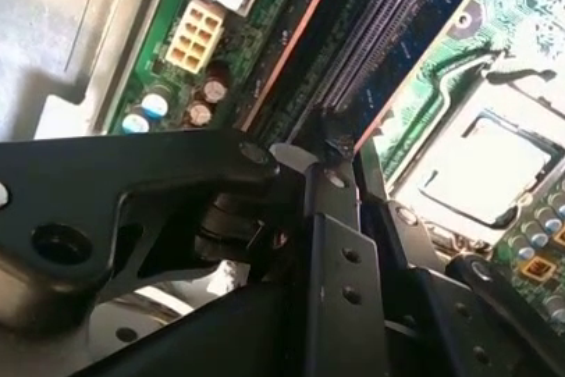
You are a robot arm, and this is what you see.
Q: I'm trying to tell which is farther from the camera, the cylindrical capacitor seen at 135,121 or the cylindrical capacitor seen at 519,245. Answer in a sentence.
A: Between the cylindrical capacitor seen at 135,121 and the cylindrical capacitor seen at 519,245, the more distant from the lens is the cylindrical capacitor seen at 519,245.
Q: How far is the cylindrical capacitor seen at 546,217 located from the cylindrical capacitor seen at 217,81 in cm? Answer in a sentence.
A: In the real scene, the cylindrical capacitor seen at 546,217 and the cylindrical capacitor seen at 217,81 are separated by 12.4 centimeters, point to point.
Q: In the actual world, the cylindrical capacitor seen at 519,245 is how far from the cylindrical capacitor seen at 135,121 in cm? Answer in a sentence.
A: The cylindrical capacitor seen at 519,245 and the cylindrical capacitor seen at 135,121 are 14.2 centimeters apart.
